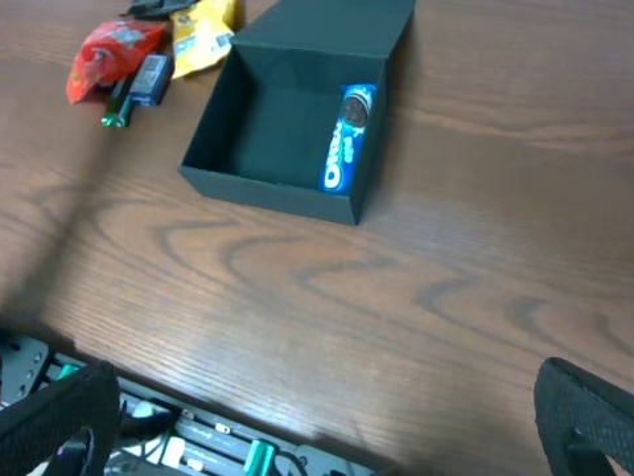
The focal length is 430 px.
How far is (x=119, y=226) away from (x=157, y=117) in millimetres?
168

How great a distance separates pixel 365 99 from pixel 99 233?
1.238 feet

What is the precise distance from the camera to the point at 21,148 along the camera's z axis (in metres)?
0.632

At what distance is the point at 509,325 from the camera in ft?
1.426

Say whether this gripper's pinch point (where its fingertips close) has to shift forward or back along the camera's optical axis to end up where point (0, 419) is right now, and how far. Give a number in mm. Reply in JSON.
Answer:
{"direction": "back", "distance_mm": 27}

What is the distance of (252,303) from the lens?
0.490 m

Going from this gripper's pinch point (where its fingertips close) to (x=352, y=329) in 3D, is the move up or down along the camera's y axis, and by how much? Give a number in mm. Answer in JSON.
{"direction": "down", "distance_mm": 64}

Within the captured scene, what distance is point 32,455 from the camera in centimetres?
7.0

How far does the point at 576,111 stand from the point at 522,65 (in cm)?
9.1

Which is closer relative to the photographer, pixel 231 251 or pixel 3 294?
pixel 231 251

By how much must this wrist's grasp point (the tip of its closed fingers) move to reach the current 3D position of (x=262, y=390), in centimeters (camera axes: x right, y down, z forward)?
(-5.9, 12.7, 36.0)

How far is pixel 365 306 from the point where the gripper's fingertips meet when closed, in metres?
0.378

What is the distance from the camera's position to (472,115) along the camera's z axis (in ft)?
1.722

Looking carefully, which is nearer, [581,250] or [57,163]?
[581,250]

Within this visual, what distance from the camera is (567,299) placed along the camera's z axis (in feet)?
1.423

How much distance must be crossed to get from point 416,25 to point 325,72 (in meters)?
0.167

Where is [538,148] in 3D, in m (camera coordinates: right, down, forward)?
(0.258, -0.104, 0.495)

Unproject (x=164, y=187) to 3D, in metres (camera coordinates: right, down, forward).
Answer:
(-0.201, -0.067, 0.565)

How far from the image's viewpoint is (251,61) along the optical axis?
0.544 m

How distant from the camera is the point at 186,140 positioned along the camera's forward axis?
58.6cm

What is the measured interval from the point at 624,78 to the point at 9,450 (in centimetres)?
64.8

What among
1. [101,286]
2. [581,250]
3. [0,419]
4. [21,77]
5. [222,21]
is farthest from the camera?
[21,77]

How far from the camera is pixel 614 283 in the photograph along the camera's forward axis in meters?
0.430

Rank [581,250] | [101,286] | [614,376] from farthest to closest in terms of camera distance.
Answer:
[101,286] > [581,250] > [614,376]

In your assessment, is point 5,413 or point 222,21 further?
point 222,21

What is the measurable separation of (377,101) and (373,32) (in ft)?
0.362

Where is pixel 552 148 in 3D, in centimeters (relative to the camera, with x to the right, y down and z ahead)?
(27.4, -10.4, 49.2)
